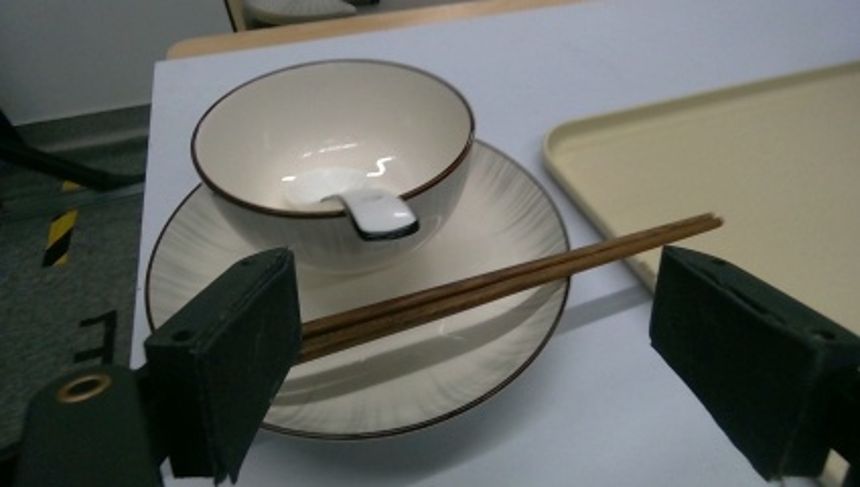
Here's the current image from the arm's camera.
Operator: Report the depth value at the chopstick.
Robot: approximately 13.2 cm
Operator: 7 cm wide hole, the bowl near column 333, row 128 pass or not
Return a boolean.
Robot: false
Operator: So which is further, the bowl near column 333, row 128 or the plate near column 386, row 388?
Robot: the bowl
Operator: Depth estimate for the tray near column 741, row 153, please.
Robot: approximately 29.1 cm
